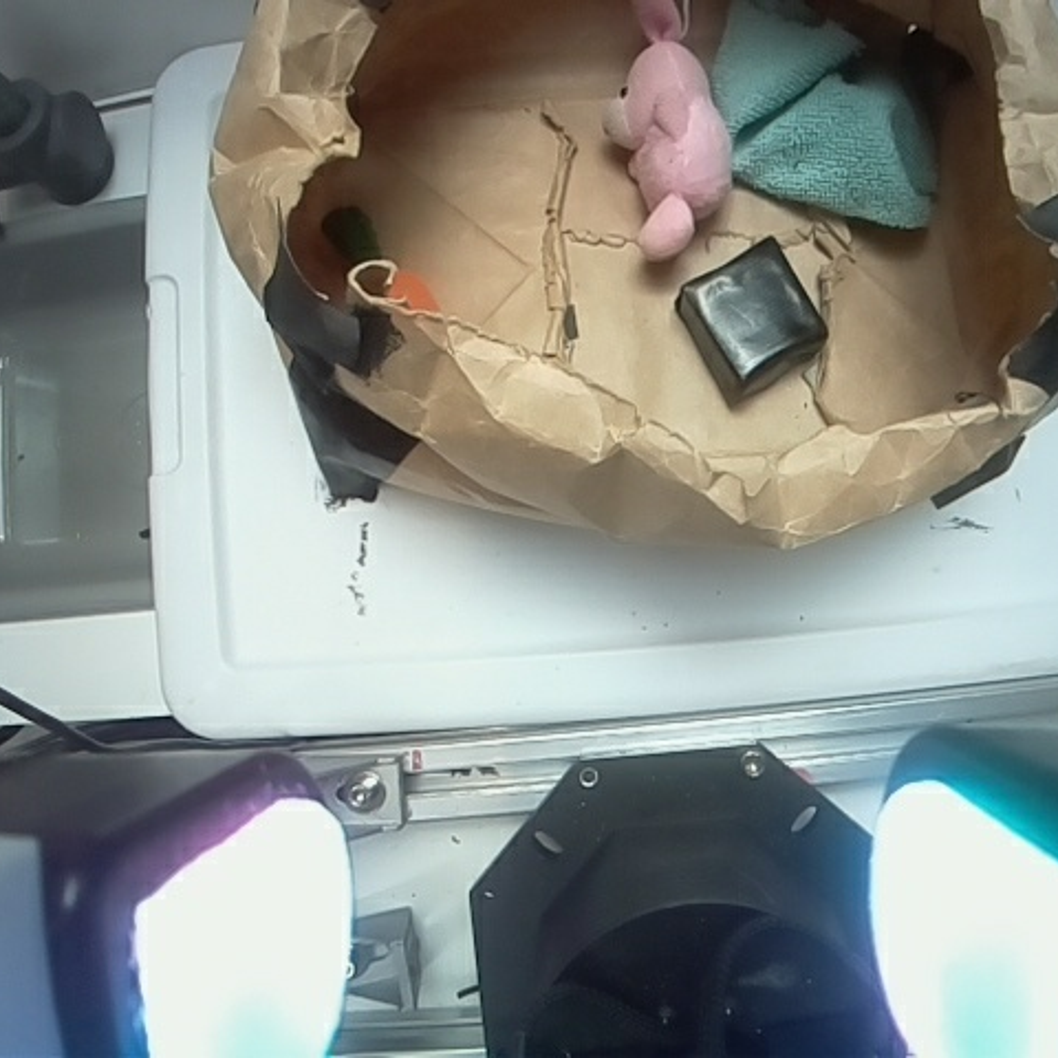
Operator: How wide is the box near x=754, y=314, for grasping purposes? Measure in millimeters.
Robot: From the image, the width of the box near x=754, y=314 is estimated at 46mm.
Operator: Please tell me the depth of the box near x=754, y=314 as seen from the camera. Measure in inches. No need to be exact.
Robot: Looking through the camera, the box near x=754, y=314 is about 11in away.
